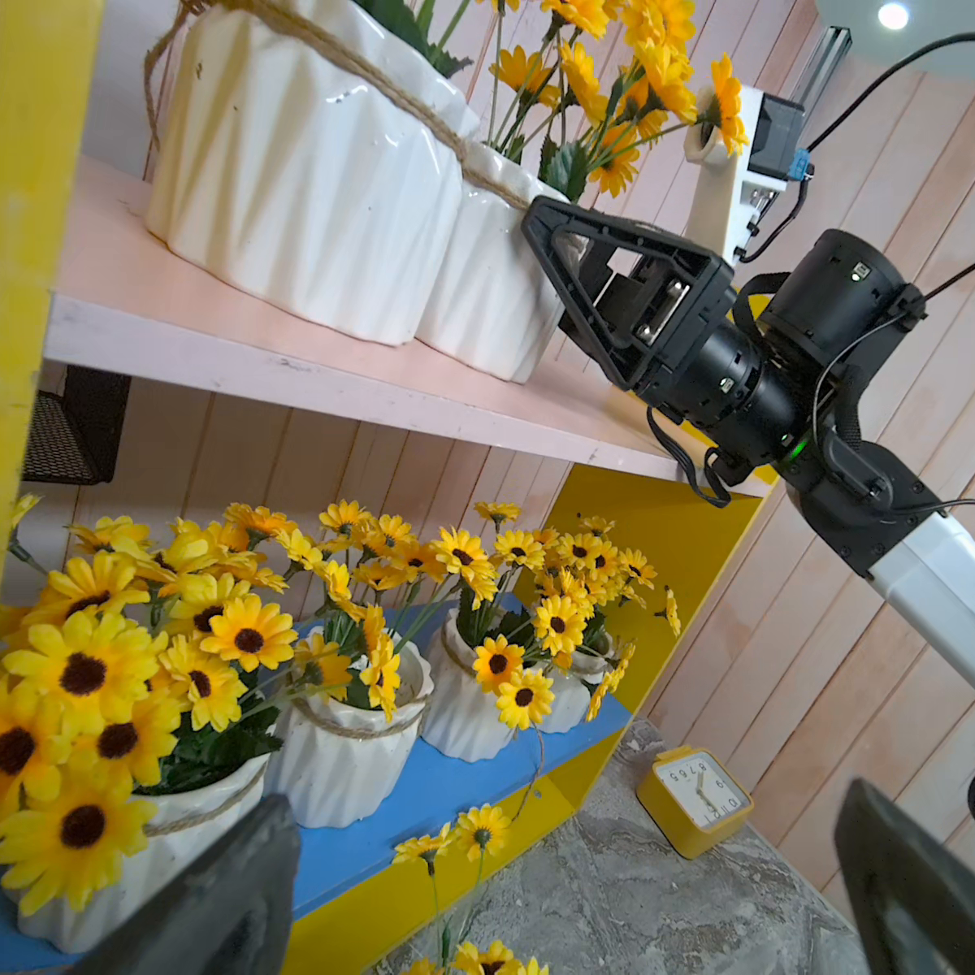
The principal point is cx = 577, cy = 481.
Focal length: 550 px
Q: Report the 3D vector pointing from the gripper's fingertips to the twine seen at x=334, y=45. Axes: x right, y down, z forward. Units: centimetres.
A: (-6.3, -16.6, 5.3)
